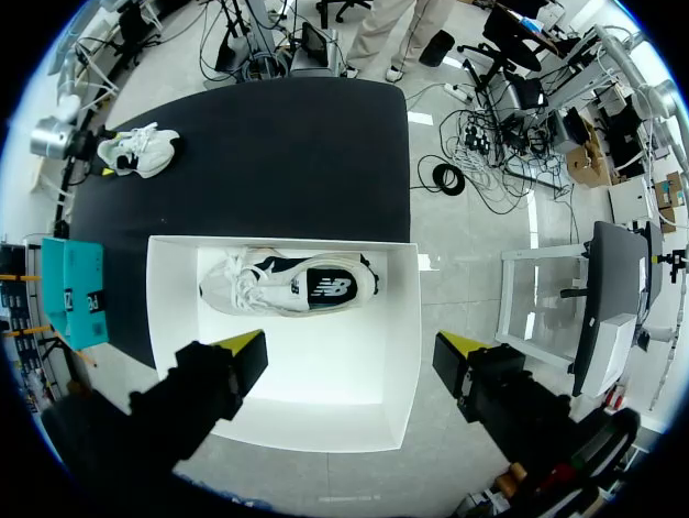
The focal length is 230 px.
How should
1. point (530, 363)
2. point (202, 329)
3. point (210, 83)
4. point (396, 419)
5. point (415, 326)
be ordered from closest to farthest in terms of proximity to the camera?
1. point (415, 326)
2. point (396, 419)
3. point (202, 329)
4. point (210, 83)
5. point (530, 363)

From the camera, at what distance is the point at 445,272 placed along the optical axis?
1170mm

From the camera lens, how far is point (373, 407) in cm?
37.6

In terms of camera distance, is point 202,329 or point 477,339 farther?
point 477,339

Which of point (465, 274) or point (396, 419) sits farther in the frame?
point (465, 274)

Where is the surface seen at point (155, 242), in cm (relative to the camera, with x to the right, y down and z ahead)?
(-28.6, -2.2, 26.3)

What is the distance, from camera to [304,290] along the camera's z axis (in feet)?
0.964

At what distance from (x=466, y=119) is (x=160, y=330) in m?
1.782

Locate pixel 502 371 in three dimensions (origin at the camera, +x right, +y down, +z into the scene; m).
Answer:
(0.058, 0.043, 0.064)

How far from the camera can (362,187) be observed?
40.0cm

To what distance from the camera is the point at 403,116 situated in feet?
1.335

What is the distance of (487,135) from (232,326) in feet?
5.541

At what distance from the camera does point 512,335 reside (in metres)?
1.160

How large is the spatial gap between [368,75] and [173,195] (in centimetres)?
145.1

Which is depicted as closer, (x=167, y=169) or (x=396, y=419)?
(x=396, y=419)

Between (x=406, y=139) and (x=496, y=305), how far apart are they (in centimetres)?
123.3

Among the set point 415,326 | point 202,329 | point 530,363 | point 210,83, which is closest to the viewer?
point 415,326

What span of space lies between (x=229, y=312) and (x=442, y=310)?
1.115m

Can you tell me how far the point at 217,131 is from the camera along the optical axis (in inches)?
15.60

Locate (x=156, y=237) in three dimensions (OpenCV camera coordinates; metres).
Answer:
(-0.270, -0.028, 0.250)

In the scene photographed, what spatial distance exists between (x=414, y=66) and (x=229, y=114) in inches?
61.34

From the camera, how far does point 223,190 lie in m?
0.394

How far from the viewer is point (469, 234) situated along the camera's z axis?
1.179 meters
